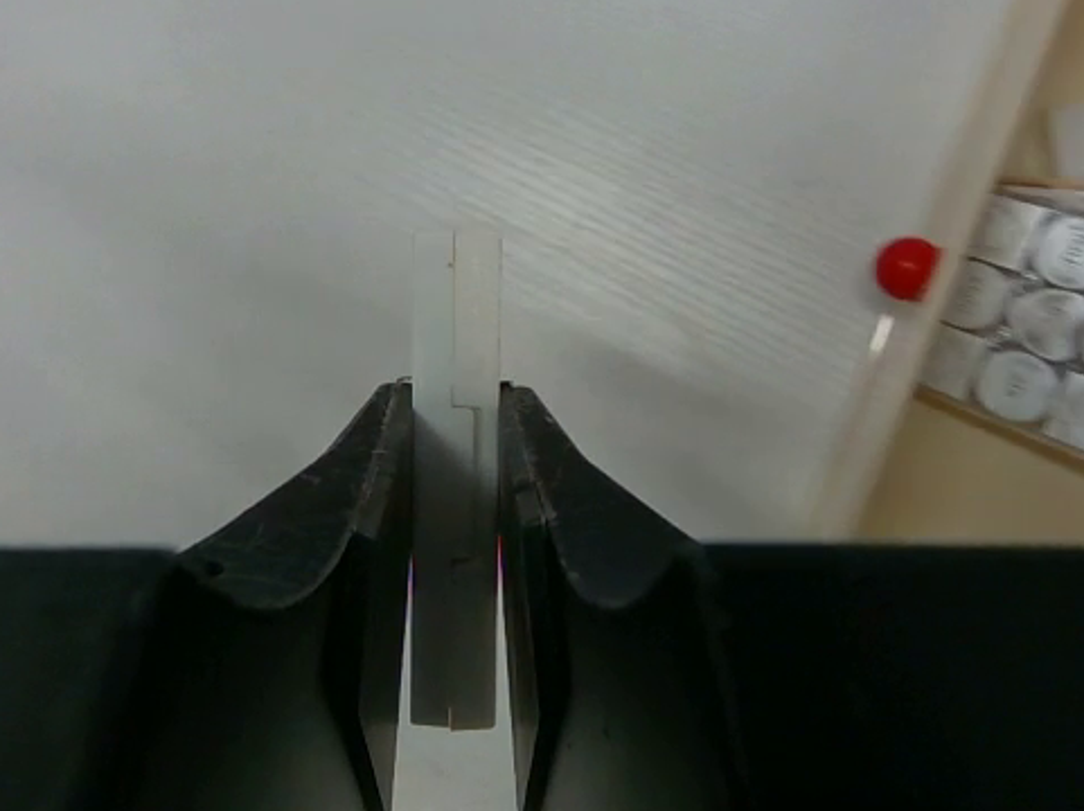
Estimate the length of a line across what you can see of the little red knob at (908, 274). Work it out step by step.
True size ≈ 1.9 cm
Opposite edges: (908, 237), (908, 302)
Size in pixels = 302 − 237 = 65 px
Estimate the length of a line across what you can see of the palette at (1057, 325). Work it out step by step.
True size ≈ 7.3 cm
Opposite edges: (1047, 449), (1068, 193)
Size in pixels = √((1068 − 1047)² + (449 − 193)²) = 257 px
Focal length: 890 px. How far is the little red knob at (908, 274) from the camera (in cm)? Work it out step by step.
Depth = focal length × true size ÷ size in pixels = 890 × 1.9 ÷ 65 = 26.0 cm
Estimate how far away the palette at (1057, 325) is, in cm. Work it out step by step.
Depth = focal length × true size ÷ size in pixels = 890 × 7.3 ÷ 257 = 25.3 cm
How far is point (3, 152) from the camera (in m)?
0.41
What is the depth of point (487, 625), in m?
0.13
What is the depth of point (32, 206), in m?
0.40
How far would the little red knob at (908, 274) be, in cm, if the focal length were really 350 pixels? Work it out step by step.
Depth = focal length × true size ÷ size in pixels = 350 × 1.9 ÷ 65 = 10.2 cm
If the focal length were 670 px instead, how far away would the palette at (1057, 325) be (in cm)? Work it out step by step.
Depth = focal length × true size ÷ size in pixels = 670 × 7.3 ÷ 257 = 19.0 cm
